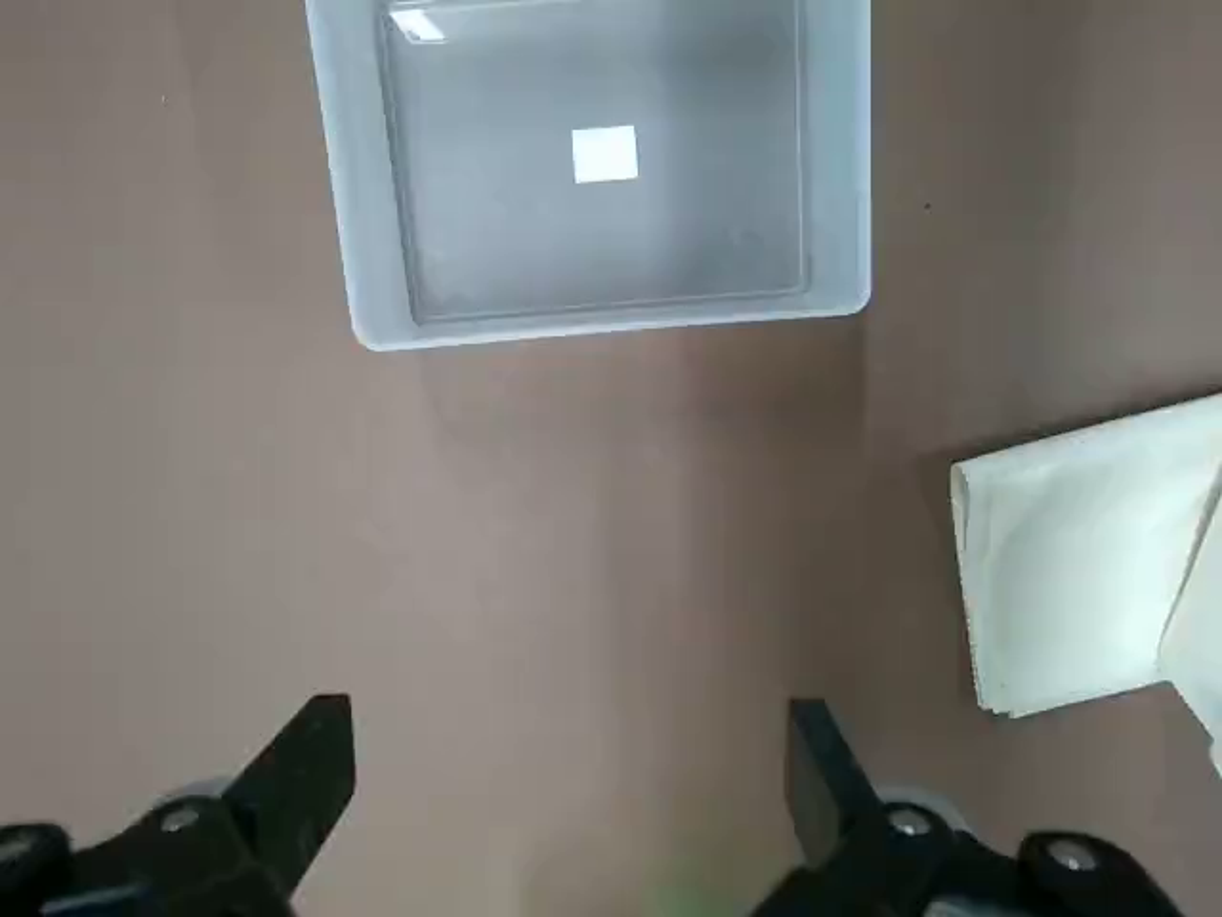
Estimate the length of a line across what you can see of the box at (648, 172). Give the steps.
Physical span ≈ 32.8 cm
Edges: (330, 175), (869, 171)
Apparent span = √((869 − 330)² + (175 − 171)²) = 539 px
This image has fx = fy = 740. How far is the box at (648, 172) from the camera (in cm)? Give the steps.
Distance = focal length × physical span ÷ apparent span = 740 × 32.8 ÷ 539 = 45.0 cm
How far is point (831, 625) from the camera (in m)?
0.61
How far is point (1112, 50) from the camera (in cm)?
52.1
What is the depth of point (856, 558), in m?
0.60
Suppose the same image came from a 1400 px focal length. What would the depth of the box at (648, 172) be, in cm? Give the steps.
Distance = focal length × physical span ÷ apparent span = 1400 × 32.8 ÷ 539 = 85.2 cm
